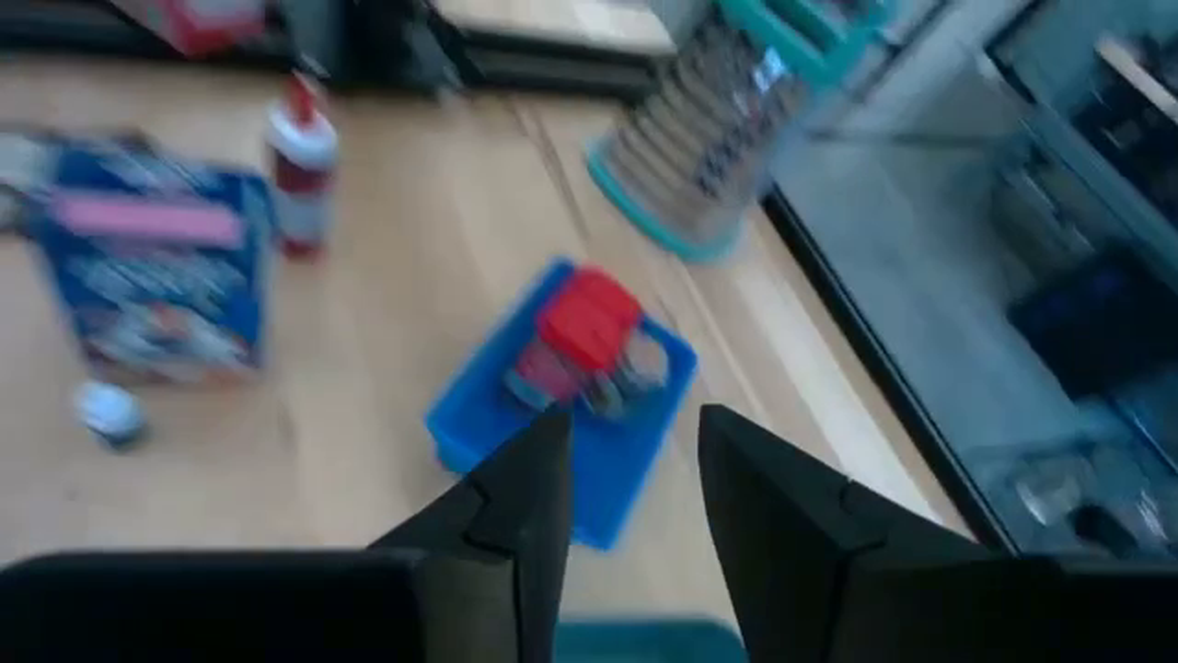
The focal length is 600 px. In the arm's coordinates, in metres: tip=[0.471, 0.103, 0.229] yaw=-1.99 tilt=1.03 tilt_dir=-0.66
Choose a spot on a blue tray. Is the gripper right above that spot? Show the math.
Blue tray: pixel (475, 417)
Spot straight below the gripper: (424, 639)
Gap right in the image ≈ 0.012 m
Gap up in the image ≈ 0.123 m
Image right, in the arm's axes = (cos(yaw), sin(yaw)) = (cos(-1.99), sin(-1.99)) = (-0.407, -0.913)
Image up, in the arm's axes = (-sin(yaw), cos(yaw)) = (0.913, -0.407)
Move = gap right * image right + gap up * image up = 0.012 * (-0.407, -0.913) + 0.123 * (0.913, -0.407) = (0.107, -0.061) m
Target = tip + move = (0.471, 0.103) + (0.107, -0.061) = (0.578, 0.042) m
Length of the move = sqrt(0.107^2 + (-0.061)^2) = 0.123 m
Lined up (within 0.02 m)? 0.123 >= 0.02, so no
